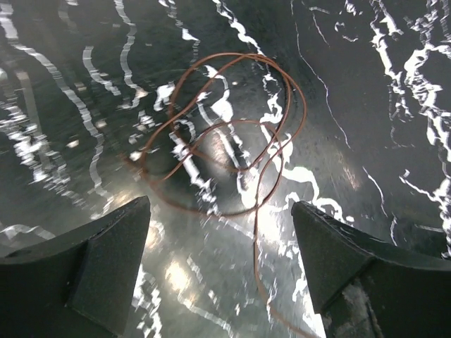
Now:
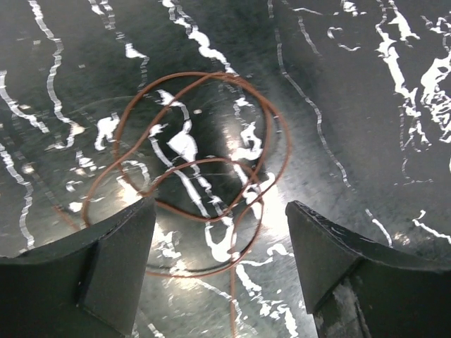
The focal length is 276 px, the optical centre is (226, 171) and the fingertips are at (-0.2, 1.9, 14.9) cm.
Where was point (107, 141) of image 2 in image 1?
[164, 103]
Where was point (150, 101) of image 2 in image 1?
[199, 74]
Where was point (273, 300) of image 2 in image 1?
[289, 240]
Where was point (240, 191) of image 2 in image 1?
[265, 148]
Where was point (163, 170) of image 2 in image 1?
[206, 128]
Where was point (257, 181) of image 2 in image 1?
[279, 140]
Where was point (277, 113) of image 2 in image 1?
[295, 86]
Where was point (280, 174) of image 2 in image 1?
[296, 135]
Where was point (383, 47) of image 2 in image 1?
[376, 39]
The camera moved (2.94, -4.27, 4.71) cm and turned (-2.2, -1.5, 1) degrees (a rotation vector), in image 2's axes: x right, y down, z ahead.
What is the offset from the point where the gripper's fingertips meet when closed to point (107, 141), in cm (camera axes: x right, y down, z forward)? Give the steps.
Same point in image 1: (164, 103)
Lens distortion: small
Corrected for the turn = (164, 103) rotated by (2.2, 1.5, -1) degrees = (170, 93)
Shift in x = 170 − 107 = 63 px
Pixels from centre = 170 − 226 = -56 px
Depth = (focal length × move right − pixels from centre × move ahead) / shift = (276 × 2.94 − (-56) × 4.71) / 63 = (811.44 − (-263.76)) / 63 = 1075.2 / 63 = 17.1 cm
Right of the camera = (x − centre x) × depth / focal length = (107 − 226) × 17.1 / 276 = -7.4 cm
Down from the camera = (y − centre y) × depth / focal length = (141 − 171) × 17.1 / 276 = -1.9 cm
From the fingertips = (right, down, depth) − fingertips = (-7.4, -1.9, 17.1) − (-0.2, 1.9, 14.9) = (-7.2, -3.8, 2.2) cm
Between the fingers? no
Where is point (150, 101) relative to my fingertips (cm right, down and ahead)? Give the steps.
Same point in image 1: (199, 74)
Lens distortion: small
Corrected for the turn = (199, 74) rotated by (2.2, 1.5, -1) degrees = (204, 63)
Shift in x = 204 − 150 = 54 px
Pixels from centre = 204 − 226 = -22 px
Depth = (focal length × move right − pixels from centre × move ahead) / shift = (276 × 2.94 − (-22) × 4.71) / 54 = (811.44 − (-103.62)) / 54 = 915.06 / 54 = 16.9 cm
Right of the camera = (x − centre x) × depth / focal length = (150 − 226) × 16.9 / 276 = -4.7 cm
Down from the camera = (y − centre y) × depth / focal length = (101 − 171) × 16.9 / 276 = -4.3 cm
From the fingertips = (right, down, depth) − fingertips = (-4.7, -4.3, 16.9) − (-0.2, 1.9, 14.9) = (-4.5, -6.2, 2.0) cm
Between the fingers? no
